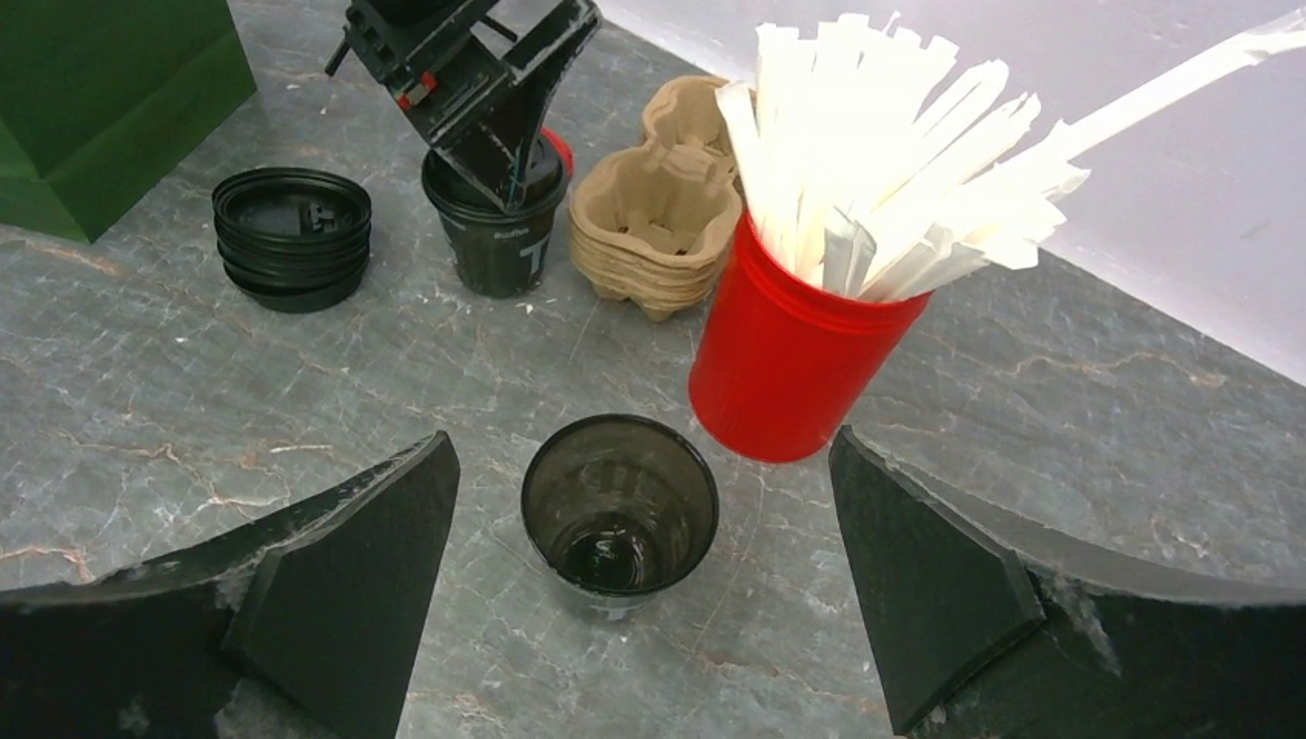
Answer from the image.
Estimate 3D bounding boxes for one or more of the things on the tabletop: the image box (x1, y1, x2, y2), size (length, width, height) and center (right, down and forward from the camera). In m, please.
- black plastic cup: [521, 414, 719, 620], [0.087, 0.085, 0.093], [-0.018, 0.085, 0.338] m

